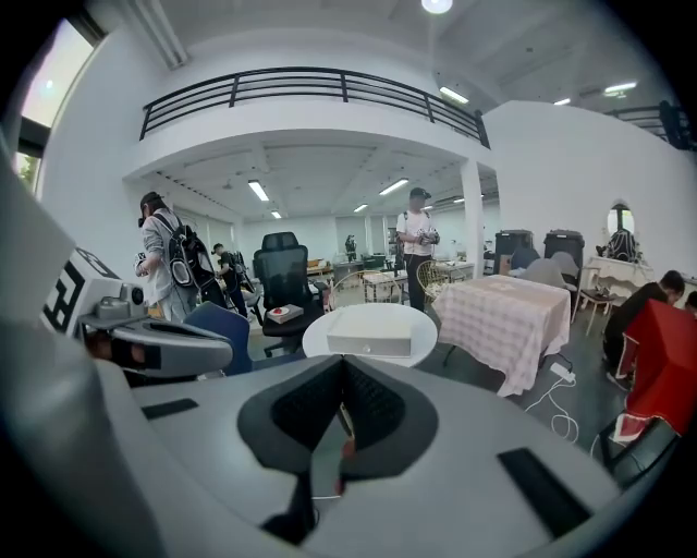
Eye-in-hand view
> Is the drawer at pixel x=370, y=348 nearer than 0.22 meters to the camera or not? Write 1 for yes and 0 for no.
0
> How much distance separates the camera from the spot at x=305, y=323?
117.3 centimeters
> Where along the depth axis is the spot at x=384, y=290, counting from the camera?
215.5 centimeters
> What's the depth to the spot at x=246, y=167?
237.2 centimeters
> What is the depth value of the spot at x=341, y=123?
149.8 centimeters
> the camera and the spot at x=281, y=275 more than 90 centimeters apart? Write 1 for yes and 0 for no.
1
